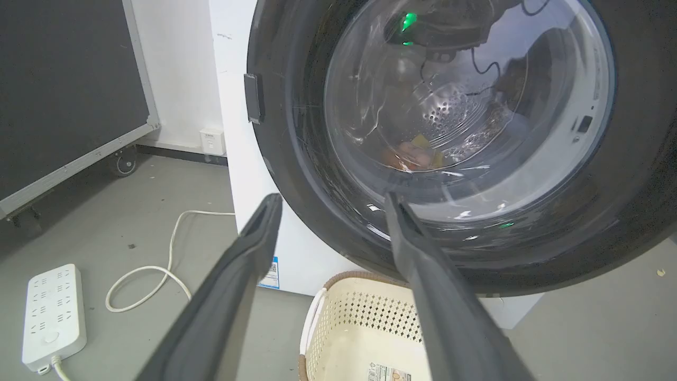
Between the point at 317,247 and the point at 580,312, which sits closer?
the point at 317,247

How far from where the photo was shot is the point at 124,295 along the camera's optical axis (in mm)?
591

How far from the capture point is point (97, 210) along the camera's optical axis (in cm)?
83.2

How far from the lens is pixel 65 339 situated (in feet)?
1.54

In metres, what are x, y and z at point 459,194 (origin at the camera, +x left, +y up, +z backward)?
(-0.197, -0.016, -0.410)

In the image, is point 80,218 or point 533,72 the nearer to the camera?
point 533,72

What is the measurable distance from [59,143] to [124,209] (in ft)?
0.86

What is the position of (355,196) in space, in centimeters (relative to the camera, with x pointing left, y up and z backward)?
(-3.1, -1.9, -41.4)

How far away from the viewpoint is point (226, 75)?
0.36 meters

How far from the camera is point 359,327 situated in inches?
21.95

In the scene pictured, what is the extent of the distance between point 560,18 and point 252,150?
430 millimetres

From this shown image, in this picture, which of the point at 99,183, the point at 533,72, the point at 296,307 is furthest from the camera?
the point at 99,183

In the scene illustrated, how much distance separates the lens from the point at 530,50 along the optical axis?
0.31 meters

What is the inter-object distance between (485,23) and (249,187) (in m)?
0.41

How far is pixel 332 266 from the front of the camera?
529 millimetres

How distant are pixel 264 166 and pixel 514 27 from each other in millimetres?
388

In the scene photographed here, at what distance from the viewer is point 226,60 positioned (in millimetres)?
345

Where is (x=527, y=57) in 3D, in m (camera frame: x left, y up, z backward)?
(-0.241, 0.161, -0.314)

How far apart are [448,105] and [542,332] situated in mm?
611

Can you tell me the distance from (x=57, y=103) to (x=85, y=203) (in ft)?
1.17

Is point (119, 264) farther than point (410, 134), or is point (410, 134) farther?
point (119, 264)

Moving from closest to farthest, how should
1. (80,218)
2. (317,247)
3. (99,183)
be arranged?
(317,247)
(80,218)
(99,183)

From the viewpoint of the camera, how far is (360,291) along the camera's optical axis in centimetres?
52.1
